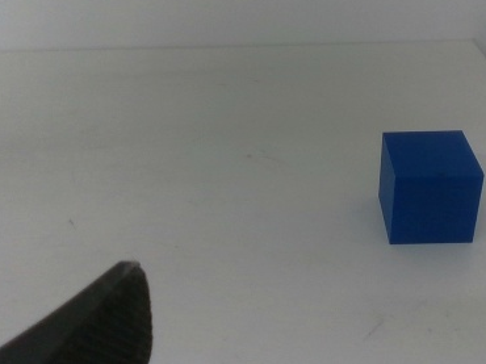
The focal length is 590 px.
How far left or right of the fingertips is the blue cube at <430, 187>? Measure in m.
0.067 m to the right, roughly.

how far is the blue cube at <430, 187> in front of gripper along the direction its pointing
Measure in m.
0.212 m.

